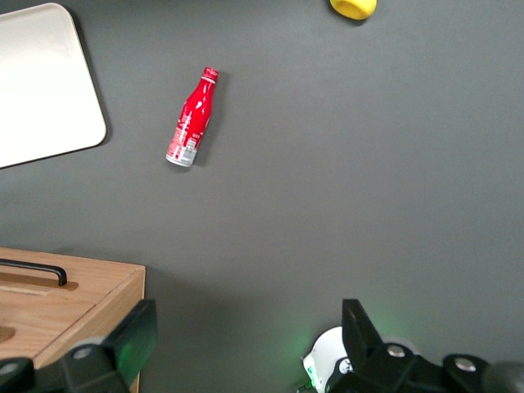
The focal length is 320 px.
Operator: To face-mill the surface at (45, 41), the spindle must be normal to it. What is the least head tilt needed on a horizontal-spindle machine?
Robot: 89 degrees
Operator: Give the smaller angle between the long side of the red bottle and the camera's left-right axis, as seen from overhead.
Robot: 68 degrees
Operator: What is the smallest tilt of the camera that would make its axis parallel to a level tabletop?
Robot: 81 degrees
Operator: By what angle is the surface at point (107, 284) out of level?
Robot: 88 degrees
